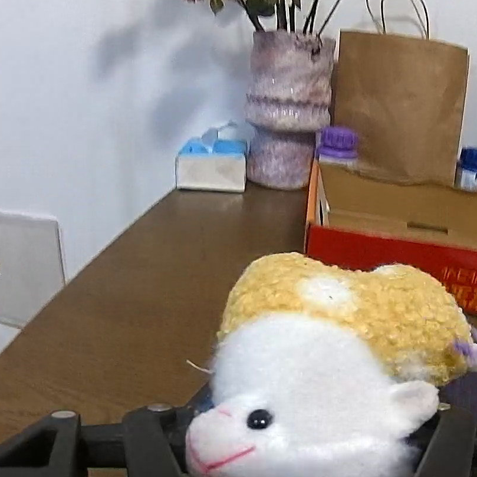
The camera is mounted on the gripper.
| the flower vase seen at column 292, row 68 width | 0.123 meters. |
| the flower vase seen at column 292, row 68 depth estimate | 0.560 meters. |
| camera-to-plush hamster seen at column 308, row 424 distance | 0.100 meters. |
